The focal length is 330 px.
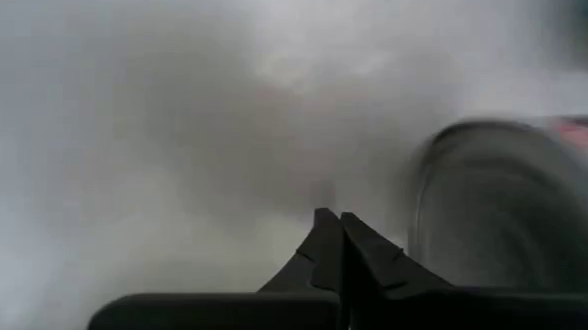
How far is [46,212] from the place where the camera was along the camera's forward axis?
92 millimetres

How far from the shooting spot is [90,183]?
0.093 m

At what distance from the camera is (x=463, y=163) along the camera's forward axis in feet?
0.414

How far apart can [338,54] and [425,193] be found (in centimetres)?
6.9

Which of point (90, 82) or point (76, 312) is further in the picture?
point (76, 312)

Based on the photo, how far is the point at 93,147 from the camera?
90 mm

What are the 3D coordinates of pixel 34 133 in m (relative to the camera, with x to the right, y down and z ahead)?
(-0.067, -0.008, 0.086)

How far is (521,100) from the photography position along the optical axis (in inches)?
4.88

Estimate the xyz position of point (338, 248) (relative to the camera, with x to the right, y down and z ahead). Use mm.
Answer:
(11, 20, 75)

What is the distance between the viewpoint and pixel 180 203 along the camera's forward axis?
102 millimetres

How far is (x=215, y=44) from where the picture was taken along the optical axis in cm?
9.0

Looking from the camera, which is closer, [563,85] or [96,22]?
[96,22]

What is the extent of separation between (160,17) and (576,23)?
0.147 metres

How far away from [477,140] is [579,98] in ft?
0.166

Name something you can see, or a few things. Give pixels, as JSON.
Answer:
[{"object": "blurred tin", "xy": [504, 199]}]

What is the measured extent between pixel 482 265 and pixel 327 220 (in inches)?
3.09

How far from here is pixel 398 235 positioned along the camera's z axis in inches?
5.25
